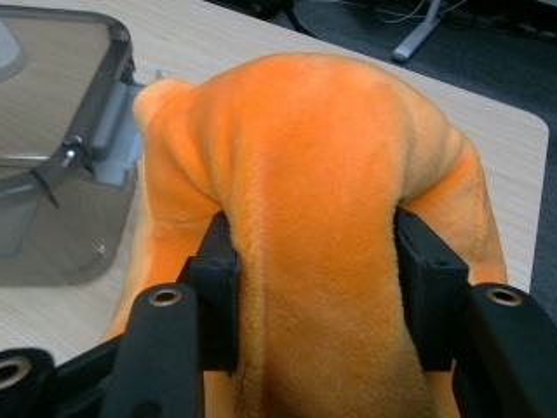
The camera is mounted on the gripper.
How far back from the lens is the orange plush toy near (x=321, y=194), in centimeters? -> about 7.9 centimeters
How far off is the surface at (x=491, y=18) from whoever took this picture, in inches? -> about 75.1 inches
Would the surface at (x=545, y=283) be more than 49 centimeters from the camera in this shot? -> yes
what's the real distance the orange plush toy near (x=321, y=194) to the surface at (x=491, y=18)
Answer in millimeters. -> about 2331 millimeters
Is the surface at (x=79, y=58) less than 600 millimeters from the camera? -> yes
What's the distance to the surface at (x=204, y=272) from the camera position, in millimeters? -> about 70 millimeters
